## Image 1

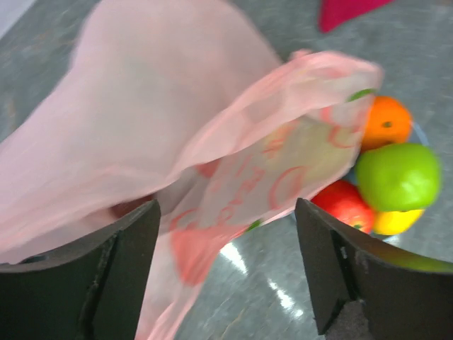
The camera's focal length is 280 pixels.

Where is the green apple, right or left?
right

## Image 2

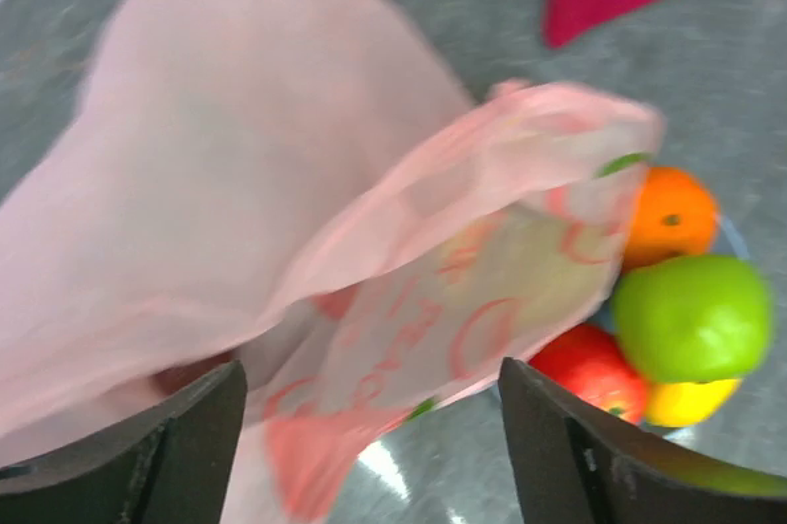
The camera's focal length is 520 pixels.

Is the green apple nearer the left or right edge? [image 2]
right

